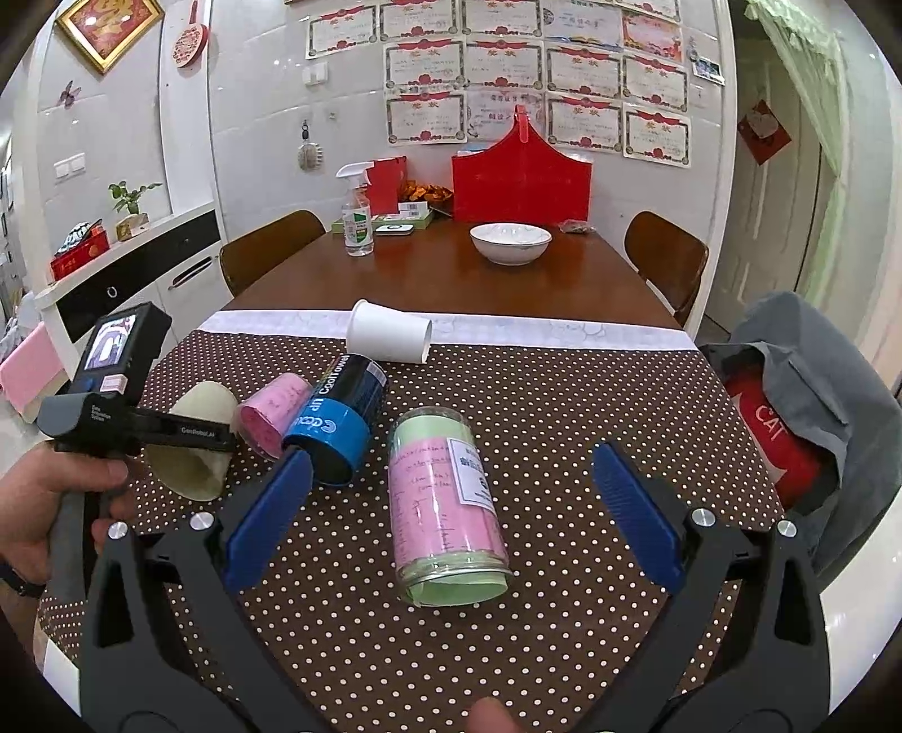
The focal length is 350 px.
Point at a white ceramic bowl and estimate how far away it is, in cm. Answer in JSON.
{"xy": [527, 248], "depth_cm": 64.6}
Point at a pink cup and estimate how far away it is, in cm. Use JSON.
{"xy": [268, 413], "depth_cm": 26.2}
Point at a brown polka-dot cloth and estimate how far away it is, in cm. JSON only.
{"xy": [543, 625], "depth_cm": 17.1}
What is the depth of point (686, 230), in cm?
110.5
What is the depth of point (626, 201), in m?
1.092
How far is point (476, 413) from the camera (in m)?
0.345
